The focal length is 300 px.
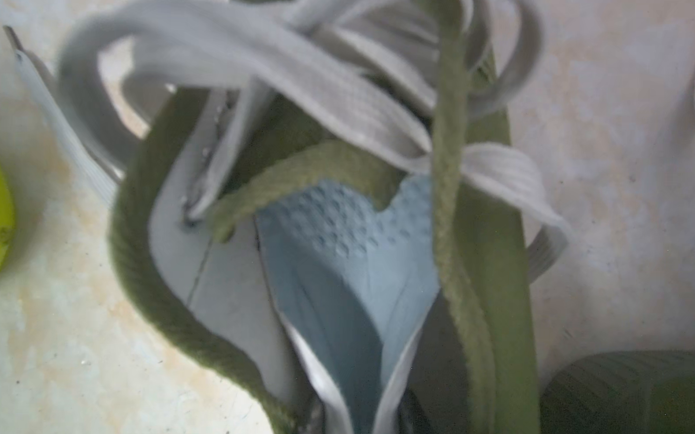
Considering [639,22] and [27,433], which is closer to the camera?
[639,22]

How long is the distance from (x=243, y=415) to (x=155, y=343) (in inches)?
2.35

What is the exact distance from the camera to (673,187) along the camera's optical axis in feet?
0.376

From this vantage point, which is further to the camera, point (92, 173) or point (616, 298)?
point (92, 173)

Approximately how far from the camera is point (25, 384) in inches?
7.07

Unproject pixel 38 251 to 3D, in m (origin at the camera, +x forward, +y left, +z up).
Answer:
(0.180, 0.177, -0.018)

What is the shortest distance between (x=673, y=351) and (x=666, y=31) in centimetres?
12.3

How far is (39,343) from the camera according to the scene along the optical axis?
0.178 metres

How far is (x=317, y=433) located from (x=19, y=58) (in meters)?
0.254

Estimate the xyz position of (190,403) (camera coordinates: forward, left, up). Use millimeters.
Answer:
(158, 82, -91)

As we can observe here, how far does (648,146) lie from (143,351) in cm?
25.8

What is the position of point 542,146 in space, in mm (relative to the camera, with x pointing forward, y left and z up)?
(126, -86, 29)

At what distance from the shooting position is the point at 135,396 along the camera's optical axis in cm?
16.5

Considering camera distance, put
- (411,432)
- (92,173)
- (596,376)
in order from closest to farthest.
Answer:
(411,432) → (596,376) → (92,173)

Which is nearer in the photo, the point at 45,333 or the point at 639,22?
the point at 639,22

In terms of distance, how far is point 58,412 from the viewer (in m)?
0.175

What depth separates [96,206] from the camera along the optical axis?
0.567 ft

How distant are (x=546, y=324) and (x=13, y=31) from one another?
1.059 feet

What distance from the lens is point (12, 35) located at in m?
0.188

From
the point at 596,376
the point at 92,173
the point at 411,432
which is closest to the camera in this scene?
the point at 411,432

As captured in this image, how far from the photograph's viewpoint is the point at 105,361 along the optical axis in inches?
6.65

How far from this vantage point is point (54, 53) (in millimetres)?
181

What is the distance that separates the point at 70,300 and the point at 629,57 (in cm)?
30.0
